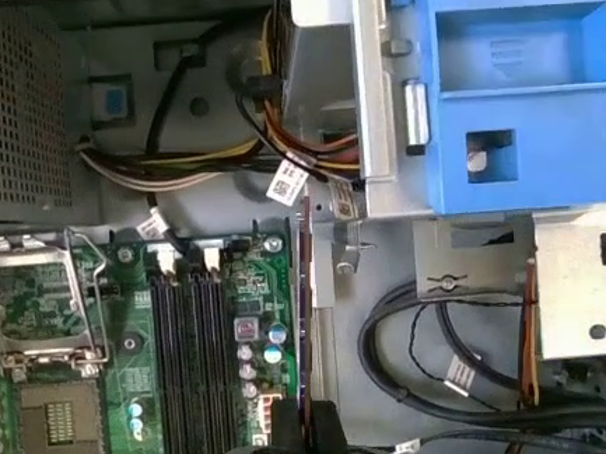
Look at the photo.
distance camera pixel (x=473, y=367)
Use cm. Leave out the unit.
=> 26.0
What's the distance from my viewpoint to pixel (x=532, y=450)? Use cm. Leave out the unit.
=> 28.6
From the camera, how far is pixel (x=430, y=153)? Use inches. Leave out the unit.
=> 4.8
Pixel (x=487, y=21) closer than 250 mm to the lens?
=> yes
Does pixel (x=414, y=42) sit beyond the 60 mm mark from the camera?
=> yes
